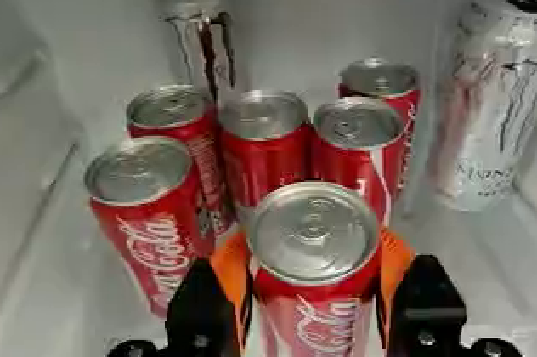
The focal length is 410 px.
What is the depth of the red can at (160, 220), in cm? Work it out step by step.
Real size ≈ 4.9 cm
Edges: (114, 244), (202, 200)
Apparent size = √((202 - 114)² + (244 - 200)²) = 98 px
Depth = focal length × real size / apparent size = 410 × 4.9 / 98 = 20.5 cm
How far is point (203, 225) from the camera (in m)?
0.230
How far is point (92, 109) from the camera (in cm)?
39.2
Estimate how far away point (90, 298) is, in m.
0.375
